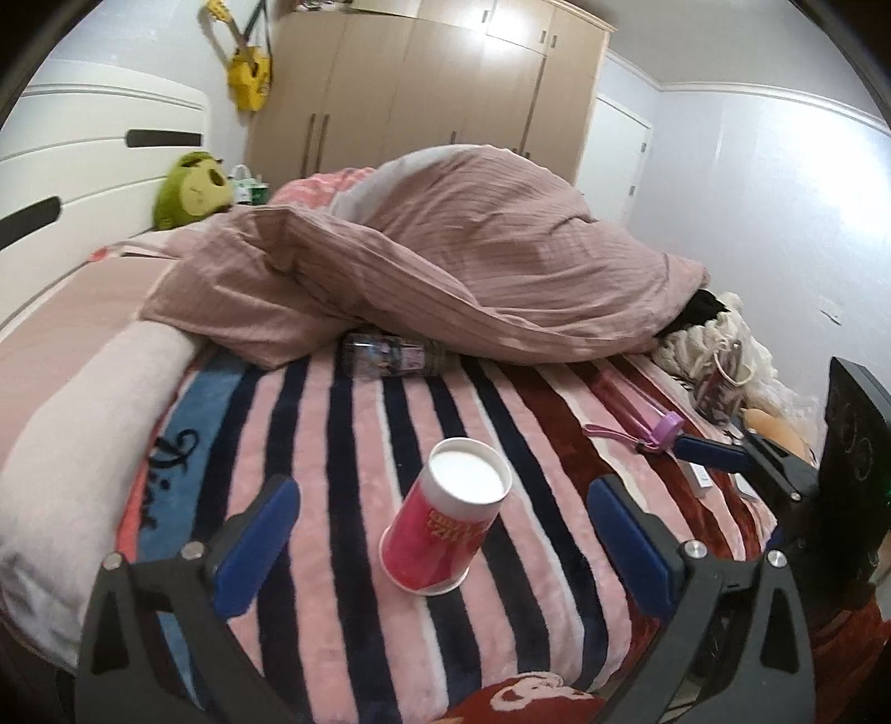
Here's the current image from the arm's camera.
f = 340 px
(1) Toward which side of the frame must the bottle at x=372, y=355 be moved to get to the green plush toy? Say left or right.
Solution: left
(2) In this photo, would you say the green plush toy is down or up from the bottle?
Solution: up
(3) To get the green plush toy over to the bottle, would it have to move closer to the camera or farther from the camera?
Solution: closer
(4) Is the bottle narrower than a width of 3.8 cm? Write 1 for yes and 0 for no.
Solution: 0
